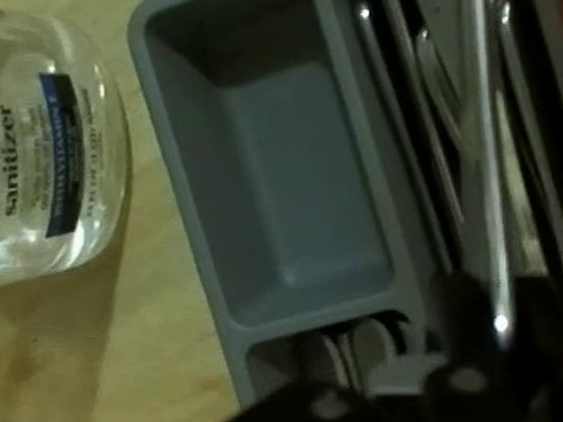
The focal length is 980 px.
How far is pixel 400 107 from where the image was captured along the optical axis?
32.1 centimetres

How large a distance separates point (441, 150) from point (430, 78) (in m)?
0.024

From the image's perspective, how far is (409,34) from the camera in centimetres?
31.0

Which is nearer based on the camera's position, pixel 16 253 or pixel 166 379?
pixel 16 253

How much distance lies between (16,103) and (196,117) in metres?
0.064

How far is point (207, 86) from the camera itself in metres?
0.359

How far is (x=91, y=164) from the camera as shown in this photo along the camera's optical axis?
35.5cm

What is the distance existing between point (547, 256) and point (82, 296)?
18.9cm

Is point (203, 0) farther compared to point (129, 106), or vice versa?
point (129, 106)

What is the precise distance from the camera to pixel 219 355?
0.381 meters

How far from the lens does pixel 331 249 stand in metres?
0.359

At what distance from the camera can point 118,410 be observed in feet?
1.308

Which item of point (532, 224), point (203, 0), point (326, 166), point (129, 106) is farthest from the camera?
point (129, 106)

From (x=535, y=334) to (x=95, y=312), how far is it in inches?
10.91

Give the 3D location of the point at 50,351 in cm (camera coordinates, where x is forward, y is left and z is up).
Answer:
(40.7, 9.5, -5.8)

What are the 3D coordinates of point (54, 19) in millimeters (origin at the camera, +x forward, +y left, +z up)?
(373, 85, 72)

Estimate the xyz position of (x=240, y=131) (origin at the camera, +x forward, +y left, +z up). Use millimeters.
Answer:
(366, 15, 29)

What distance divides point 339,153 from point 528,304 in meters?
0.204

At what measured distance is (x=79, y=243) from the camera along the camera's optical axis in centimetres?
36.3

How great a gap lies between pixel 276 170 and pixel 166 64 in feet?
0.187

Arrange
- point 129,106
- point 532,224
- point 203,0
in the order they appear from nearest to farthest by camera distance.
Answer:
point 532,224 < point 203,0 < point 129,106

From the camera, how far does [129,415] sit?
0.397 metres
